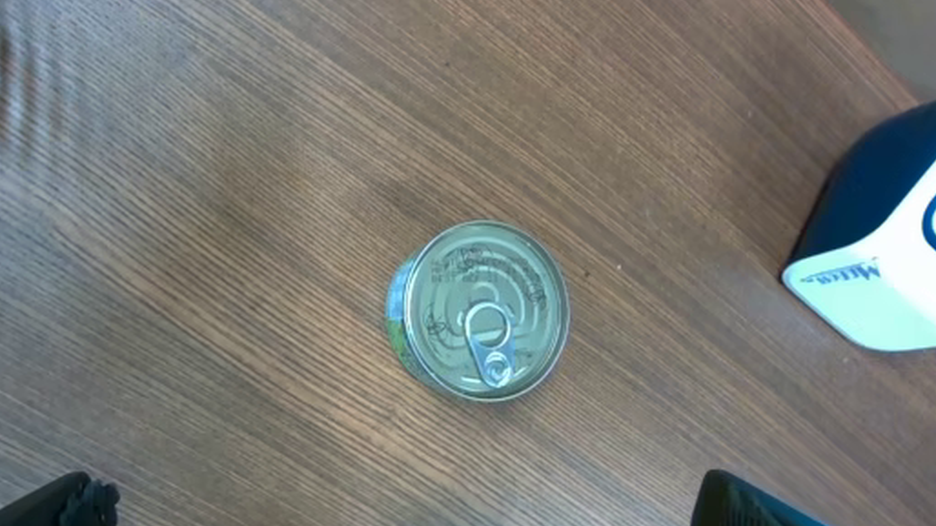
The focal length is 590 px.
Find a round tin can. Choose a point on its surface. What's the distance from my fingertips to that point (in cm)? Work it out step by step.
Where the fingertips would meet: pixel (393, 505), depth ≈ 9.5 cm
Round tin can: pixel (478, 297), depth ≈ 24.9 cm
Ahead = object depth - fingertip depth = 24.9 - 9.5 = 15.4 cm
Right of the fingertips ≈ 3.4 cm
Down from the fingertips ≈ -3.3 cm
Straight-line distance = √(ahead² + right² + down²) = √(15.4² + 3.4² + (-3.3)²) = 16.1 cm
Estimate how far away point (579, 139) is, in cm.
30.6
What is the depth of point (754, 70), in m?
0.34
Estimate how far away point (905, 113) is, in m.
0.32
